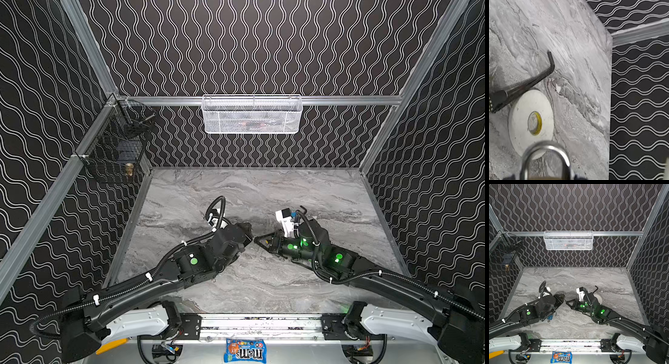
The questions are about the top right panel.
Guess how far the white disc @ (531, 122) is from the lens. [inches] Round it. 17
Guess how far the point at (558, 48) is from the lens. [inches] Round it. 22
Guess how far the point at (511, 55) is from the lens. [inches] Round it. 16
Guess how far the point at (642, 169) is from the lens. [inches] Round it. 29
Guess how far the point at (595, 140) is from the lens. [inches] Round it. 26
Guess how far the point at (600, 11) is from the lens. [inches] Round it. 32
Is the point at (501, 151) less than 30 inches from the camera? Yes
what's the real distance the white disc @ (531, 122) to the point at (595, 140)
[inches] Round it. 11
